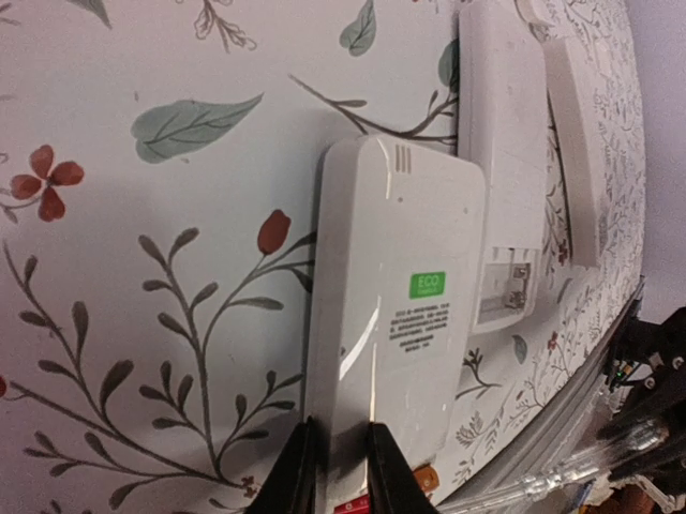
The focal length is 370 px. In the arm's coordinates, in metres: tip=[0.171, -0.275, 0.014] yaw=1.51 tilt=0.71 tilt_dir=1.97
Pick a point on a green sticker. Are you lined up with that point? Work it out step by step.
Green sticker: pixel (424, 284)
Spot straight below the gripper: (317, 418)
Offset right in the image ≈ 0.023 m
Offset up in the image ≈ 0.043 m
Image right, in the arm's axes = (cos(yaw), sin(yaw)) = (cos(1.51), sin(1.51)) = (0.061, 0.998)
Image up, in the arm's axes = (-sin(yaw), cos(yaw)) = (-0.998, 0.061)
Move = offset right * image right + offset up * image up = 0.023 * (0.061, 0.998) + 0.043 * (-0.998, 0.061) = (-0.042, 0.026) m
Goal = tip + move = (0.171, -0.275) + (-0.042, 0.026) = (0.129, -0.249) m
Length of the move = sqrt((-0.042)^2 + 0.026^2) = 0.049 m
Lined up (within 0.02 m)? 0.049 >= 0.02, so no
